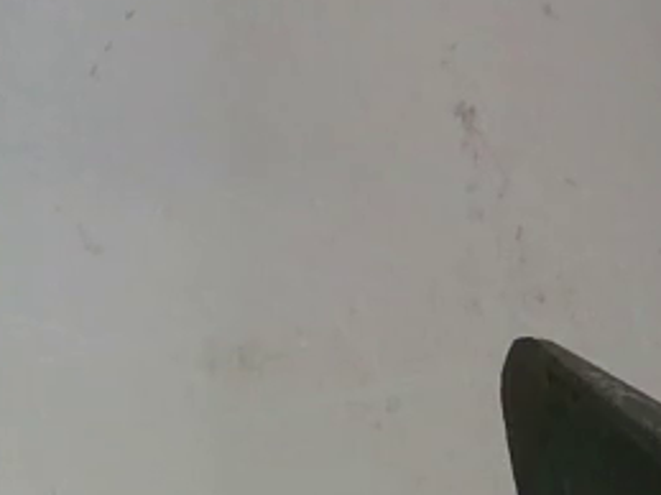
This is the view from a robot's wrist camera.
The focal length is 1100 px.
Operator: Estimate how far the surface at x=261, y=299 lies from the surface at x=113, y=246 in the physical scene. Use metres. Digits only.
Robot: 0.058
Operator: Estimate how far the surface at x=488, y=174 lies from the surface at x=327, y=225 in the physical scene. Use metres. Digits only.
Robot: 0.079
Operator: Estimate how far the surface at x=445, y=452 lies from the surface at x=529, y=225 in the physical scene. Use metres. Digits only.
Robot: 0.102
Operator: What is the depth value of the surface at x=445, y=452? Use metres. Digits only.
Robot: 0.421
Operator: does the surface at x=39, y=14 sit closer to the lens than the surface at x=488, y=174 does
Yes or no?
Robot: Yes
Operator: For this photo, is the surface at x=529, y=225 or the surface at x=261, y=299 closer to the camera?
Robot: surface at x=261, y=299
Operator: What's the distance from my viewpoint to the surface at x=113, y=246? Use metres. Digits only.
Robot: 0.373
